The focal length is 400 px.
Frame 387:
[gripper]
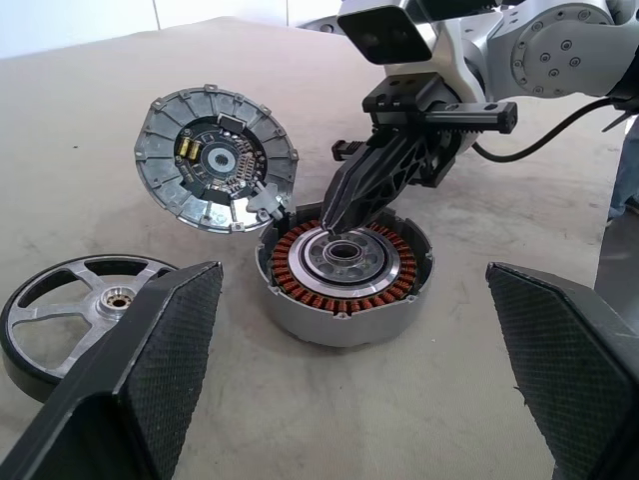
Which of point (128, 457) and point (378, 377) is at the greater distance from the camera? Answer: Point (378, 377).
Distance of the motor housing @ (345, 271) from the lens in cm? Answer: 19.5 centimeters.
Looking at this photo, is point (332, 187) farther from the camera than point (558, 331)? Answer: Yep.
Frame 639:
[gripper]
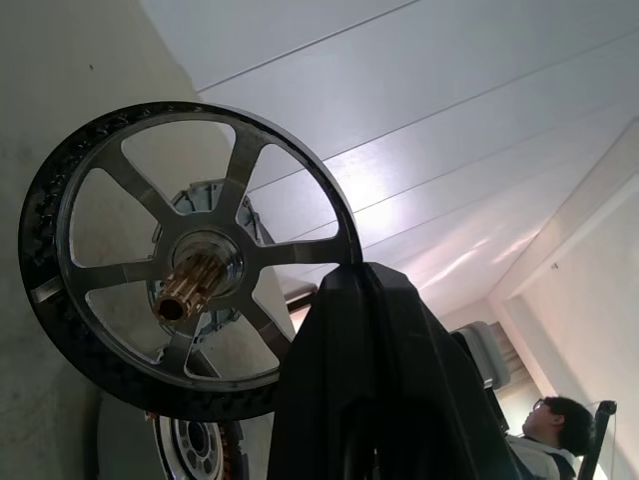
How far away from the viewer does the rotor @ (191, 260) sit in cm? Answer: 10.1 centimeters.
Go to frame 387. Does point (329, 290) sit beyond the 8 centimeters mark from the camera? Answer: Yep.
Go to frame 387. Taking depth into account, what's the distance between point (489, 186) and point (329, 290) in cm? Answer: 19.4 centimeters.
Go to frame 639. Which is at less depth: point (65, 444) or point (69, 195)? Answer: Point (69, 195).
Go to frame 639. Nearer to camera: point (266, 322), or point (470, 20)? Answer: Point (266, 322).
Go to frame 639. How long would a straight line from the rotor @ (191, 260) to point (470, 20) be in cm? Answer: 98.1 centimeters.
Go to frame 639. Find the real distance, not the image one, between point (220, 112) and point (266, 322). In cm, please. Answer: 5.9 centimeters.
